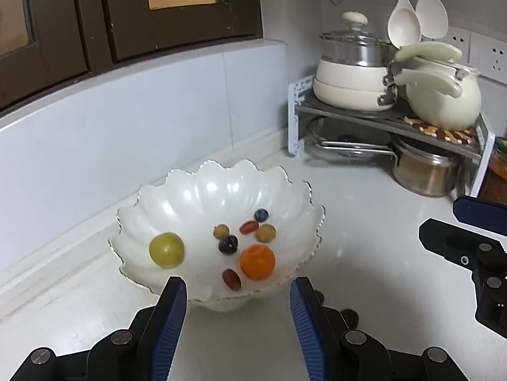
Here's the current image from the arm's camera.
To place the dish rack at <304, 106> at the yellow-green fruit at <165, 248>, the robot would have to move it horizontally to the left in the image.
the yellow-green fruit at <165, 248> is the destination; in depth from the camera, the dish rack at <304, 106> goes closer
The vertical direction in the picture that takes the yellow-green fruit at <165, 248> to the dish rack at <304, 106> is up.
